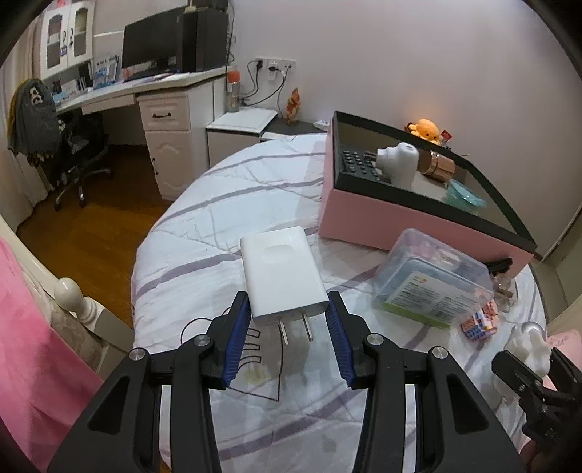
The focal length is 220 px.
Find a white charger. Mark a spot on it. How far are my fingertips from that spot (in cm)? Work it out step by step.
Where the fingertips would meet: at (285, 298), depth ≈ 13.1 cm
White charger: at (286, 289), depth ≈ 11.1 cm
Forward = object depth - fingertip depth = 11.1 - 13.1 = -2.0 cm
Right of the fingertips ≈ 0.0 cm
Down from the fingertips ≈ -1.0 cm
Total distance = sqrt(forward^2 + right^2 + down^2) = sqrt((-2.0)^2 + 0.0^2 + (-1.0)^2) = 2.2 cm
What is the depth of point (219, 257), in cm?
16.7
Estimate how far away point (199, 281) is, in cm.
15.1
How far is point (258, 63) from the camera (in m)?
1.022
